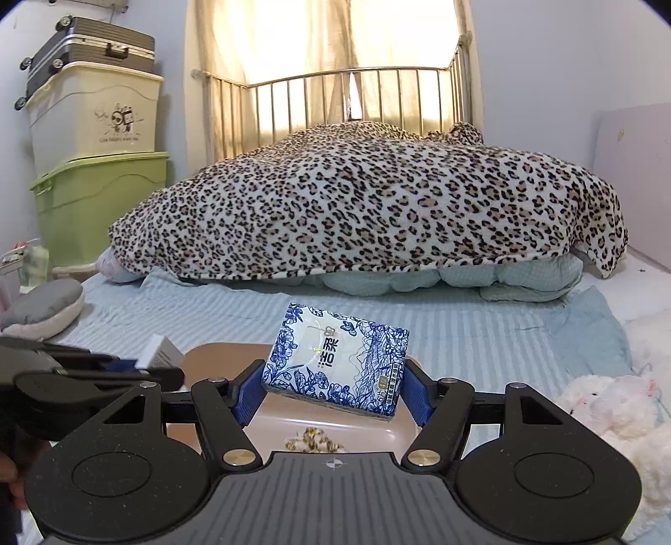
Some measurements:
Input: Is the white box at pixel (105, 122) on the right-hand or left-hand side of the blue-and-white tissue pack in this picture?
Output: Left
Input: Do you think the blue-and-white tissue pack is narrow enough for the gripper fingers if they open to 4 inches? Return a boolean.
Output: True
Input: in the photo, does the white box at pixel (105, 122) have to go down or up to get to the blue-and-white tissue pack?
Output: Down
